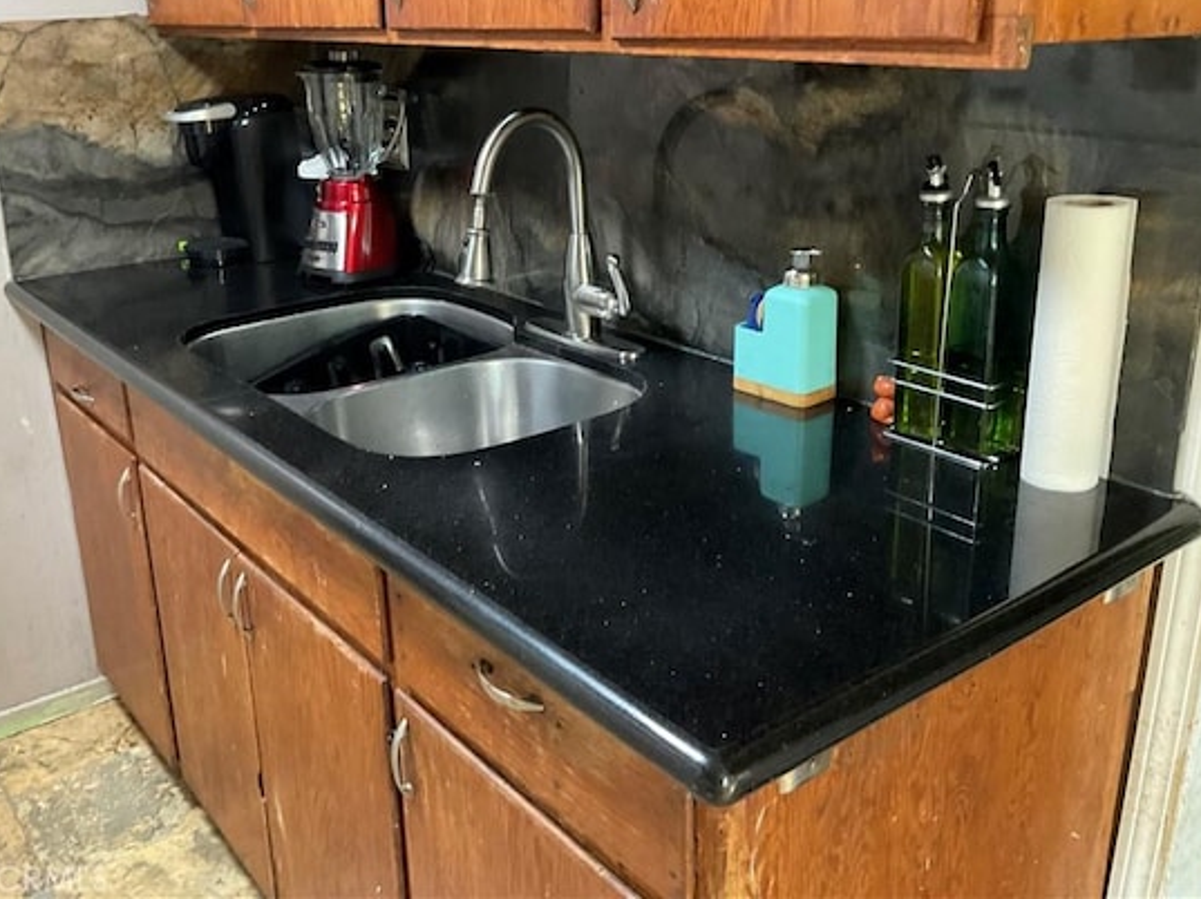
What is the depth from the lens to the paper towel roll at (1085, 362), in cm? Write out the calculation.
Opposite edges: (1092, 194), (1063, 493)
Real span across the view ≈ 29.7 cm
Span in pixels = √((1092 - 1063)² + (493 - 194)²) = 300 px
Focal length ≈ 1170 px
Distance from the camera = focal length × real span / span in pixels = 1170 × 29.7 / 300 = 115.8 cm
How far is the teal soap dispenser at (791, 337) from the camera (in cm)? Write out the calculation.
Opposite edges: (799, 247), (795, 409)
Real span across the view ≈ 20.3 cm
Span in pixels = √((799 - 795)² + (409 - 247)²) = 162 px
Distance from the camera = focal length × real span / span in pixels = 1170 × 20.3 / 162 = 146.6 cm
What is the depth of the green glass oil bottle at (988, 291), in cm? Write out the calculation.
Opposite edges: (990, 158), (983, 461)
Real span across the view ≈ 32.6 cm
Span in pixels = √((990 - 983)² + (461 - 158)²) = 303 px
Distance from the camera = focal length × real span / span in pixels = 1170 × 32.6 / 303 = 125.9 cm
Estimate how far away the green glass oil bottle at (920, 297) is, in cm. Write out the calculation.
Opposite edges: (934, 153), (912, 440)
Real span across the view ≈ 31.8 cm
Span in pixels = √((934 - 912)² + (440 - 153)²) = 288 px
Distance from the camera = focal length × real span / span in pixels = 1170 × 31.8 / 288 = 129.2 cm
